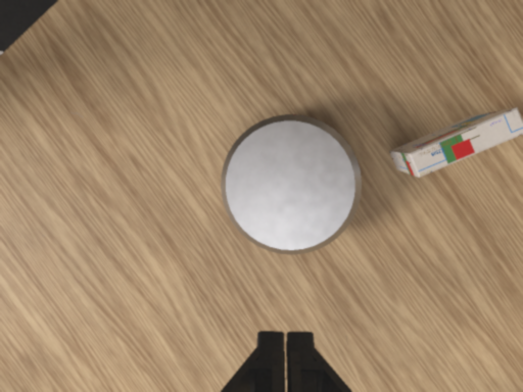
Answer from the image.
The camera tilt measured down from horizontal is 79°.
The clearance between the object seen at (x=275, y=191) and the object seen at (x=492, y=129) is 2.2cm.
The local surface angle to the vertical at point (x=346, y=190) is 90°.
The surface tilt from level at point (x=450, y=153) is 0°.
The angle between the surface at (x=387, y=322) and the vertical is 90°.
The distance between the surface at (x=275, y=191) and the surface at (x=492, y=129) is 11.7cm.
